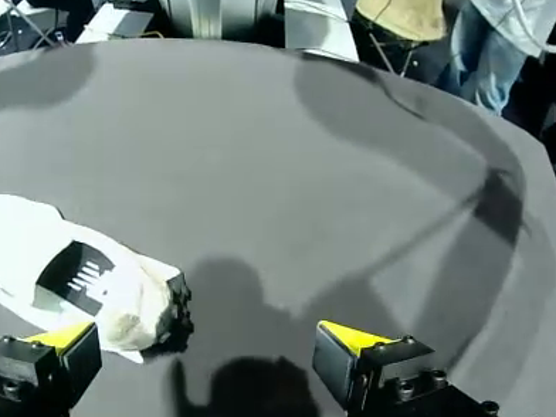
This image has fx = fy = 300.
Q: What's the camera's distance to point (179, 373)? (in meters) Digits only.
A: 0.224
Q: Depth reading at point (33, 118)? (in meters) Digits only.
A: 0.291
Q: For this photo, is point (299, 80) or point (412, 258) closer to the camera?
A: point (412, 258)
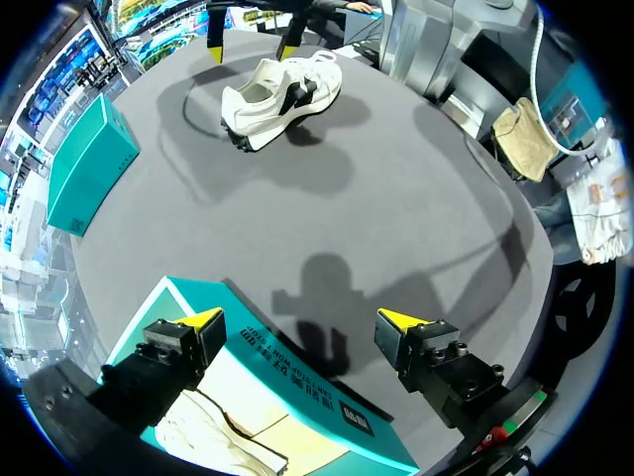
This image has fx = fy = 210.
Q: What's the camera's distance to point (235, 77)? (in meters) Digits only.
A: 0.413
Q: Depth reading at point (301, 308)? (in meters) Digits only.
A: 0.285
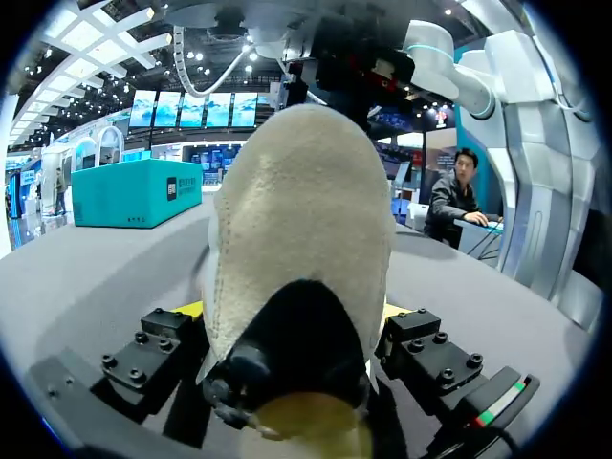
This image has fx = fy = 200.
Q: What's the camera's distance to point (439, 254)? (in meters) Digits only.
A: 0.290
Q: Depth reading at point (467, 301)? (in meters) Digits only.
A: 0.150
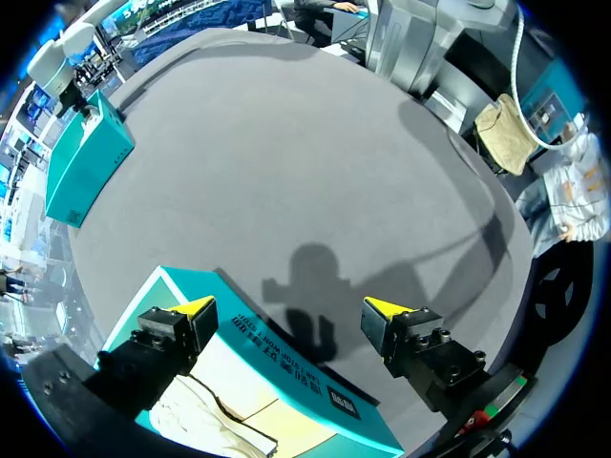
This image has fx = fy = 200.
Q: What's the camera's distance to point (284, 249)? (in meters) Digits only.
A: 0.302
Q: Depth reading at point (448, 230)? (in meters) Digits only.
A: 0.308
